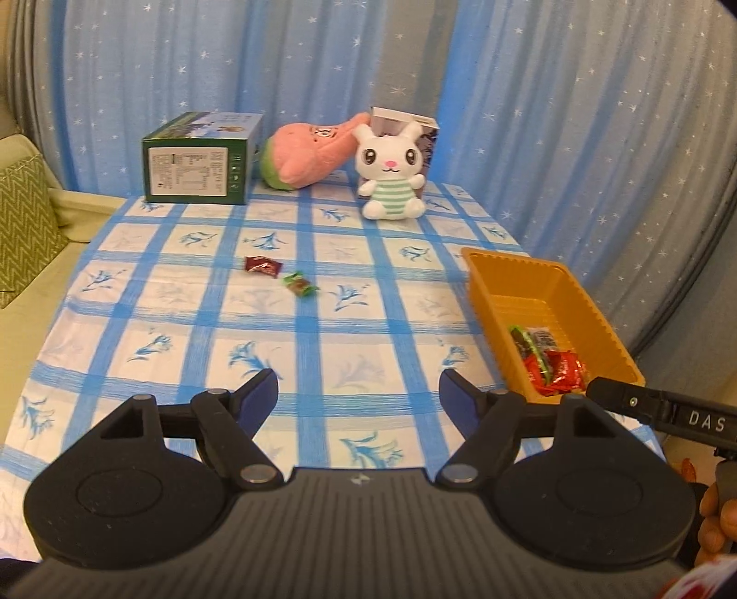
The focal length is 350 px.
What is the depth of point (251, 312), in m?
0.41
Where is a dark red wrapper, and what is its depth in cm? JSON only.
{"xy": [265, 265], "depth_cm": 46.6}
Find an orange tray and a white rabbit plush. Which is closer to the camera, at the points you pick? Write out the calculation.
Orange tray: at (510, 290), depth ≈ 52.9 cm
White rabbit plush: at (390, 161), depth ≈ 58.9 cm
Compare the depths: 52.9 < 58.9
Closer: orange tray
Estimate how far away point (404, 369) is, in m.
0.39
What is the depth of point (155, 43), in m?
0.69
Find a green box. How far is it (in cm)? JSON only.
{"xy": [198, 159], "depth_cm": 53.5}
